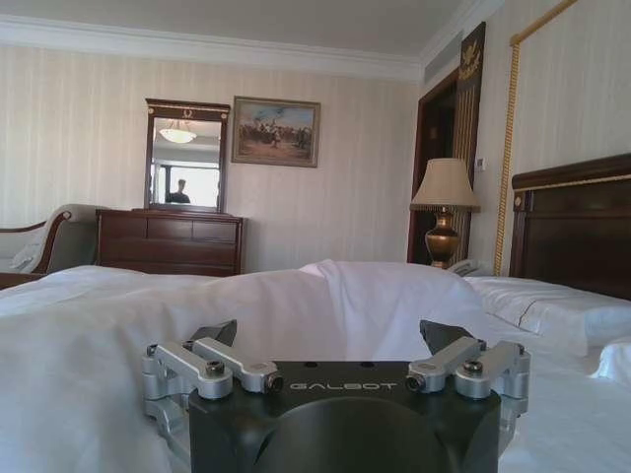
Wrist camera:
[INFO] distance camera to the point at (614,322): 42.8 inches
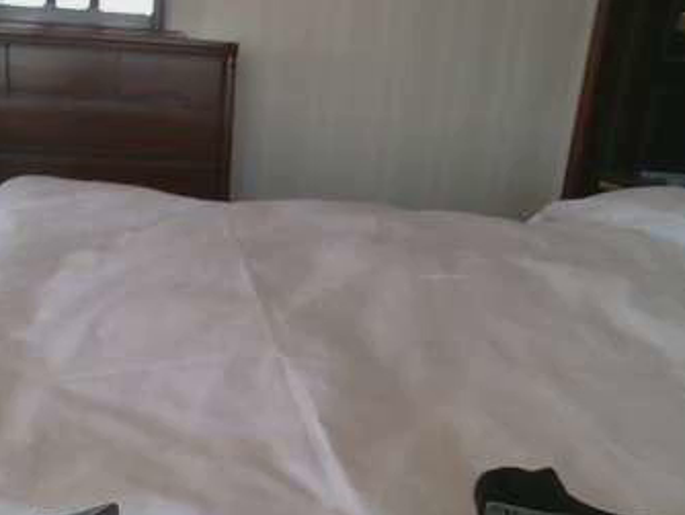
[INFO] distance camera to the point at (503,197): 145.0 inches
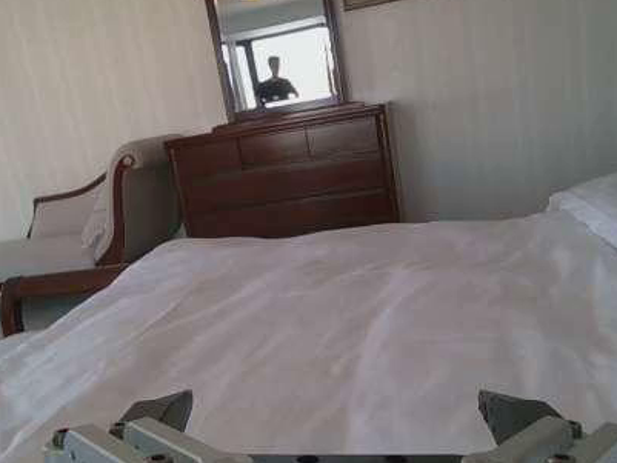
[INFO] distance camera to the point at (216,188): 124.4 inches
